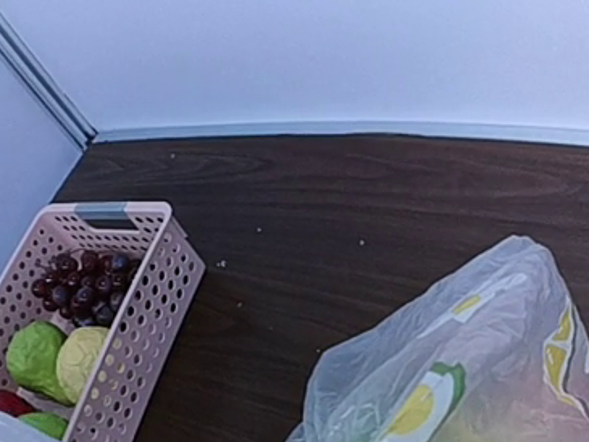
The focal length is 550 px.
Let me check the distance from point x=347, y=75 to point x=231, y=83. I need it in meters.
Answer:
around 0.147 m
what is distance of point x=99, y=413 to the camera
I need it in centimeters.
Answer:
around 40.4 cm
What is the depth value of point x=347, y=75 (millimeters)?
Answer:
around 548 mm
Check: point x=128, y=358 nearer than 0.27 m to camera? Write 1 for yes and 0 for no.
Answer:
0
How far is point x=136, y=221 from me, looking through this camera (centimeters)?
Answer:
around 51.4 cm
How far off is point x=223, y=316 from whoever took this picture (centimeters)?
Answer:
around 48.7 cm
